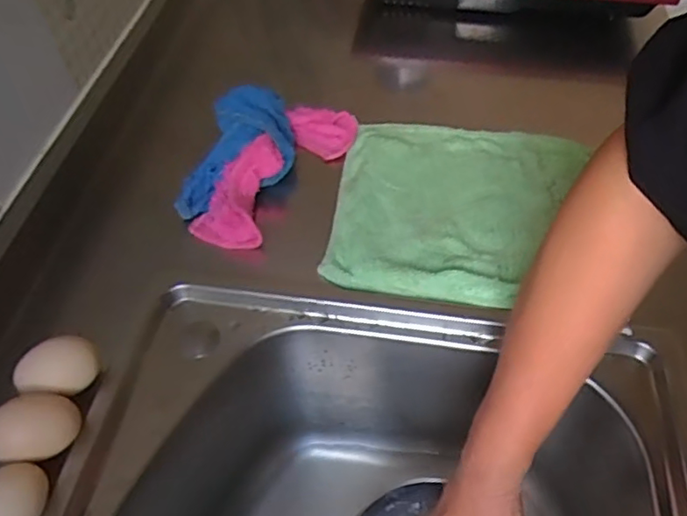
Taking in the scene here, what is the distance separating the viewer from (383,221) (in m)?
0.521

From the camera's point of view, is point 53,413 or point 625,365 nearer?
point 53,413

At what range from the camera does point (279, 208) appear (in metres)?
0.574

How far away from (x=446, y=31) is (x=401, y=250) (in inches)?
15.81

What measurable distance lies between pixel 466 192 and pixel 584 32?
0.347m

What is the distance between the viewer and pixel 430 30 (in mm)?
775

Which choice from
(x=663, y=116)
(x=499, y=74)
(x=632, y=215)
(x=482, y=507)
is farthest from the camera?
(x=499, y=74)

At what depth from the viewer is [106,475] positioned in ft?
1.268

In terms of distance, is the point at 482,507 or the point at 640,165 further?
the point at 482,507

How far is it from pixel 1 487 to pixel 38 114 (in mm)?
307

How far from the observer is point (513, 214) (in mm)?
523

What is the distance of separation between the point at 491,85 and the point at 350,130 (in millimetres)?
282

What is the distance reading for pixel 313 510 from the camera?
0.544 meters

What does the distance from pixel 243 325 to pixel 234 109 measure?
207 millimetres

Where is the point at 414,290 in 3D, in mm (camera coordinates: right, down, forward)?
(57, 26, 471)

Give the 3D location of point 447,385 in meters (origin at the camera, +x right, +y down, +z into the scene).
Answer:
(0.086, 0.105, 0.491)

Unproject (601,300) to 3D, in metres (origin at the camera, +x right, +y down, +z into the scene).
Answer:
(0.148, 0.025, 0.339)

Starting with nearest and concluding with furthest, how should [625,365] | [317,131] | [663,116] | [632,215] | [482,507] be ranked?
1. [663,116]
2. [632,215]
3. [482,507]
4. [625,365]
5. [317,131]

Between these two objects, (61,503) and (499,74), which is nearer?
(61,503)

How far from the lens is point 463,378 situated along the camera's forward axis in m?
0.479

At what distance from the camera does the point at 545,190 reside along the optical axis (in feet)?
1.779

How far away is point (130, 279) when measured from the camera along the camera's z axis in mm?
728

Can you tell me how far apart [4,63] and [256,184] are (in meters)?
0.208
